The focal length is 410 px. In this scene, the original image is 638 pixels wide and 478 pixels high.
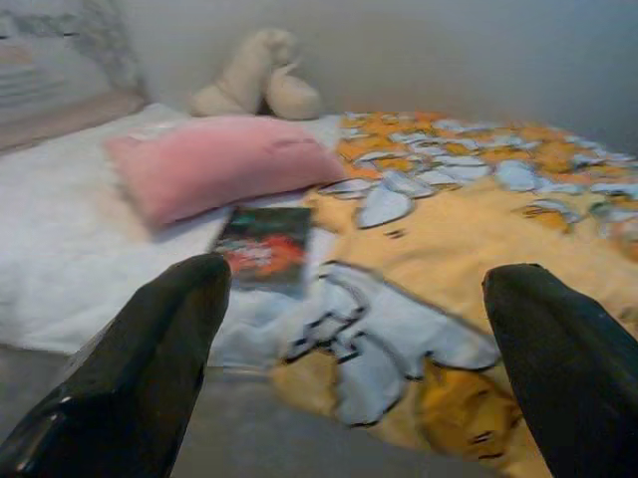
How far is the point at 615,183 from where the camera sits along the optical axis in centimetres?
84.7

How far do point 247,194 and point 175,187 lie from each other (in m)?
0.128

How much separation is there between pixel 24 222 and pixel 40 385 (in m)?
0.267

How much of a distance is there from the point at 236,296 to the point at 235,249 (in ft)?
0.275

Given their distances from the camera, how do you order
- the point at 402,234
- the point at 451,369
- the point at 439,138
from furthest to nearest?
the point at 439,138, the point at 402,234, the point at 451,369

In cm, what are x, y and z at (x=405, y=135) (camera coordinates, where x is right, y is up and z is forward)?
(24.7, 31.1, 121.3)

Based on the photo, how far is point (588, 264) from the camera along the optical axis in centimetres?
48.8

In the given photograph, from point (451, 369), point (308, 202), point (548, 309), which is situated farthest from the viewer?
point (308, 202)

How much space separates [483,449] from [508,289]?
48.6cm

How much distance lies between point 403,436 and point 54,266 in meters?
0.503

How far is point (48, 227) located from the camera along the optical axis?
0.630 metres

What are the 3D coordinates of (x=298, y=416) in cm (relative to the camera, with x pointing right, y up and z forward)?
(-3.0, -22.6, 52.3)

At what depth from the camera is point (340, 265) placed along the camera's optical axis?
534mm

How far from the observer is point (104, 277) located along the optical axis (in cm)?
54.0

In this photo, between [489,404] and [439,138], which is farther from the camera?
[439,138]

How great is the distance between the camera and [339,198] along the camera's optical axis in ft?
2.215

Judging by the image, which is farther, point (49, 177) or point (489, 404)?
point (49, 177)

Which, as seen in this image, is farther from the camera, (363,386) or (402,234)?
(402,234)

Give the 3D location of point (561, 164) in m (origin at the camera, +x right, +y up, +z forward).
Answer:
(0.565, 0.179, 0.958)

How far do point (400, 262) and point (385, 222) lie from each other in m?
0.077

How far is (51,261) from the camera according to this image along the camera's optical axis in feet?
1.831

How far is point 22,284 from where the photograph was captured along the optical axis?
52.8 cm

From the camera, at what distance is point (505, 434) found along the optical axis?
48.7cm
